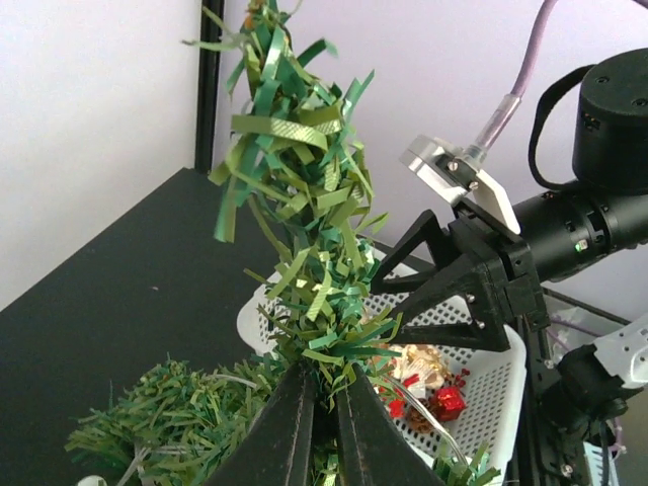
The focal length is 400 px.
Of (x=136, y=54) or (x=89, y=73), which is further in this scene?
(x=136, y=54)

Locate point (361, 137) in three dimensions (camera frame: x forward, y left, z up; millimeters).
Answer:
(776, -69, 211)

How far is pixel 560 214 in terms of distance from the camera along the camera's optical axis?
25.4 cm

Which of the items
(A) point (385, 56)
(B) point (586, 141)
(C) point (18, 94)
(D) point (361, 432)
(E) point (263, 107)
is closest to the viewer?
(D) point (361, 432)

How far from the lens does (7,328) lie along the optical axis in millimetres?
505

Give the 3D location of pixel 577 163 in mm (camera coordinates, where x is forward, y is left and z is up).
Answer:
(243, -154, 50)

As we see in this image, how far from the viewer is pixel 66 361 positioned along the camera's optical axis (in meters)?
0.493

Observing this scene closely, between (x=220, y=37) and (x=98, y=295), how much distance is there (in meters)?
0.495

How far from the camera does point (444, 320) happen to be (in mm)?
618

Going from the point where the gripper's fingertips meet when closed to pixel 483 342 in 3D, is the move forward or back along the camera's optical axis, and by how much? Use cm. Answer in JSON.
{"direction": "forward", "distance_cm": 15.5}

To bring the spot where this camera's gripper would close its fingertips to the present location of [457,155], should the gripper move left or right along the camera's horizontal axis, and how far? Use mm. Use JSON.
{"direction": "right", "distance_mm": 77}

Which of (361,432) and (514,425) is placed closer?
(361,432)

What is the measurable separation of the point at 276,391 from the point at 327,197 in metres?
0.043

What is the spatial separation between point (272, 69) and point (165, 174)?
0.782m

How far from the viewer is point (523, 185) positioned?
0.733 metres

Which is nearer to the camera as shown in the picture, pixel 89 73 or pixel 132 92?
pixel 89 73

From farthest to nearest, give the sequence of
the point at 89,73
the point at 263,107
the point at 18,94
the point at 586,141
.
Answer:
the point at 89,73
the point at 18,94
the point at 586,141
the point at 263,107

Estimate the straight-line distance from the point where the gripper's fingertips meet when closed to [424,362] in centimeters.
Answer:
53.9

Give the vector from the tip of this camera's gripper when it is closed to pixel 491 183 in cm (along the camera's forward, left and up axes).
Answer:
(14.6, -10.0, 7.1)

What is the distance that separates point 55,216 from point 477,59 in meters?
0.677

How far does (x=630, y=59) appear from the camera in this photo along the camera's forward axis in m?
0.213

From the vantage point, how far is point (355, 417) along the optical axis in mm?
67

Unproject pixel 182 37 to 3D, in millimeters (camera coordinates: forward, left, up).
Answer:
(670, 244, 352)

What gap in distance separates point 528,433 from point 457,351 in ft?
0.489

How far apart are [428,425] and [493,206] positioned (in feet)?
1.267

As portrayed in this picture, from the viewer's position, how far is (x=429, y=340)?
0.257 m

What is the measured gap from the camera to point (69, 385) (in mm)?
475
